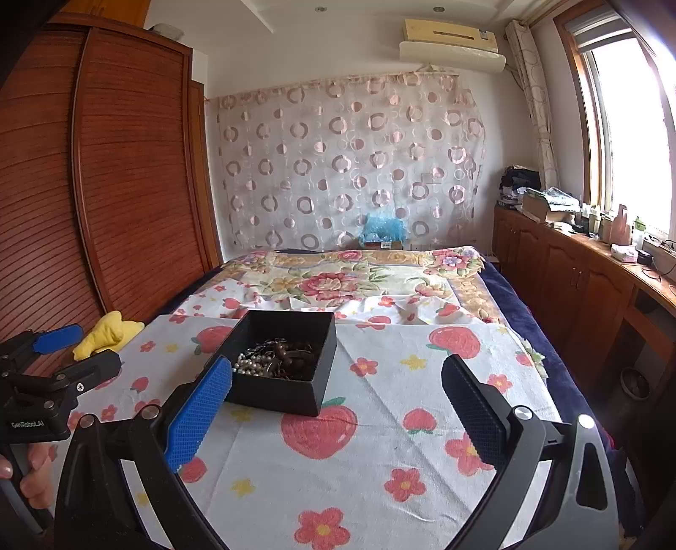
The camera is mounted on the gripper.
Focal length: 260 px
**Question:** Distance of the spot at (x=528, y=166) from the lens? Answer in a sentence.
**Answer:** The camera is 1.63 m from the spot at (x=528, y=166).

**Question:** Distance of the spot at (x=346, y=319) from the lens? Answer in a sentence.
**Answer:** The camera is 0.90 m from the spot at (x=346, y=319).

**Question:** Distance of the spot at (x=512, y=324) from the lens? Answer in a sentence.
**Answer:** The camera is 0.78 m from the spot at (x=512, y=324).

